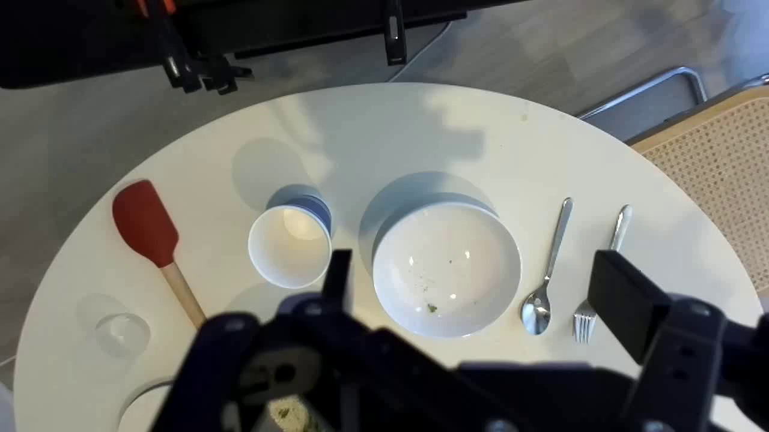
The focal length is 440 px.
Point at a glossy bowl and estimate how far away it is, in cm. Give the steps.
Pixel: (447, 257)
Opposite edges: (373, 269), (520, 269)
Apparent span = 520 - 373 = 147 px
True span: about 18.0 cm
Depth = focal length * true span / apparent span = 440 * 18.0 / 147 = 53.9 cm
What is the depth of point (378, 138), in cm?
53.3
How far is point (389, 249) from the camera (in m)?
0.54
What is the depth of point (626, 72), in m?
1.24
